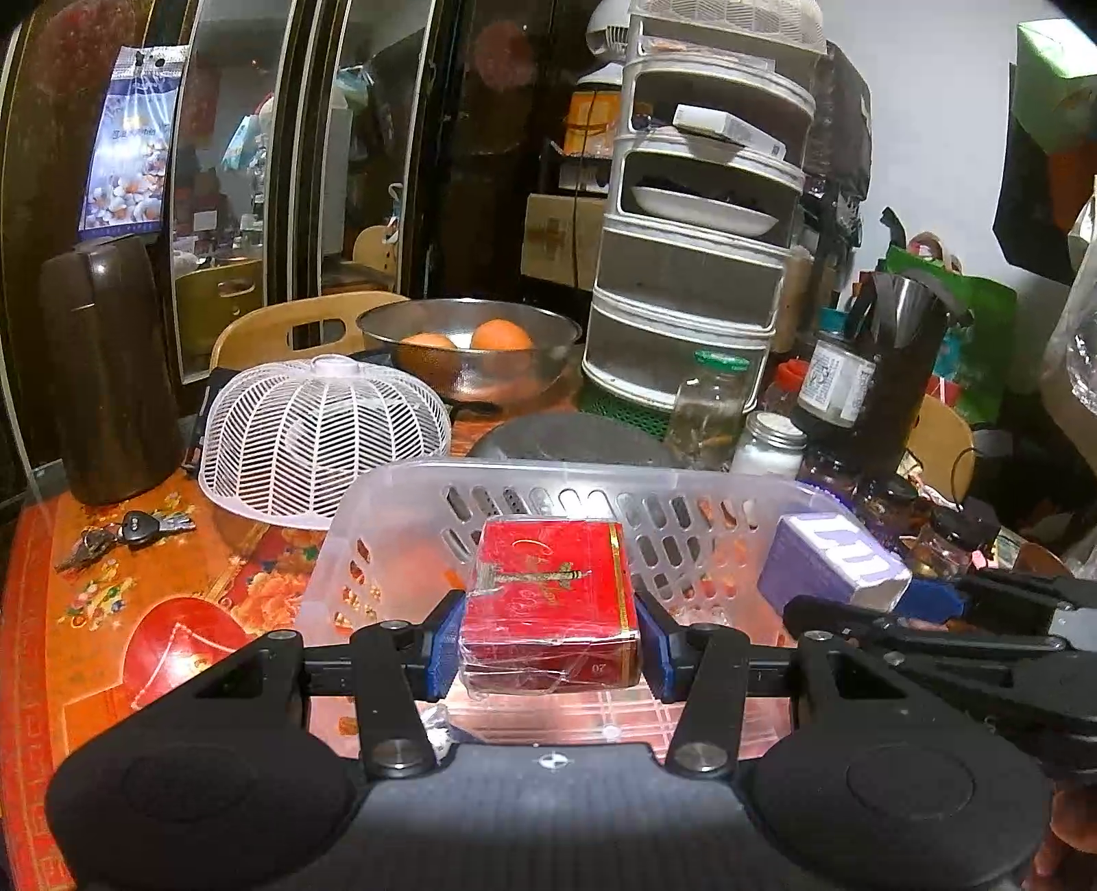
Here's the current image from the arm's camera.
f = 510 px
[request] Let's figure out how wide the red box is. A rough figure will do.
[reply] 0.05 m
